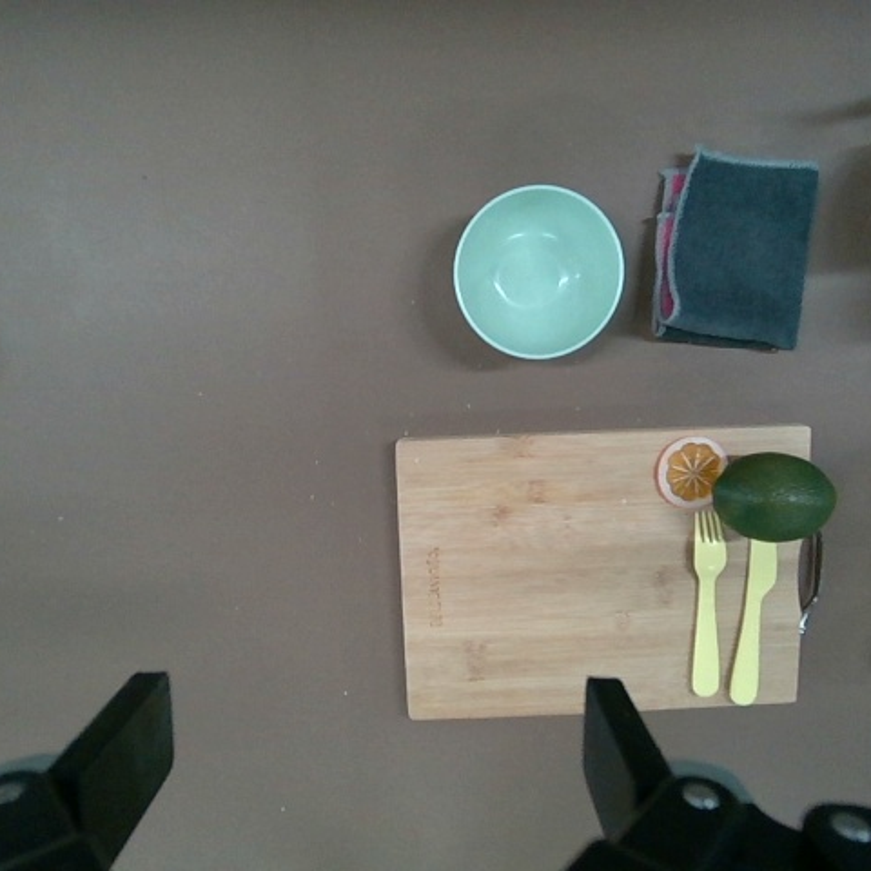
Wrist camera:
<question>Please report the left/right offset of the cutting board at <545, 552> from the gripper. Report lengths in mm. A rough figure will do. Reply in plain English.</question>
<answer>From here, 107 millimeters right.</answer>
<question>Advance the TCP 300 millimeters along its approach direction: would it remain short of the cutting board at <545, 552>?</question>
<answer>yes</answer>
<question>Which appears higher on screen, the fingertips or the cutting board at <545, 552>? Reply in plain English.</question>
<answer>In the picture, the cutting board at <545, 552> appears higher than the fingertips.</answer>
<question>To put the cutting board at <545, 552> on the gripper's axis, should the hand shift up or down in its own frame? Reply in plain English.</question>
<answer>The gripper should go down.</answer>
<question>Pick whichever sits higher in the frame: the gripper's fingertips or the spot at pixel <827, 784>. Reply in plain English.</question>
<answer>The gripper's fingertips are higher in the frame.</answer>
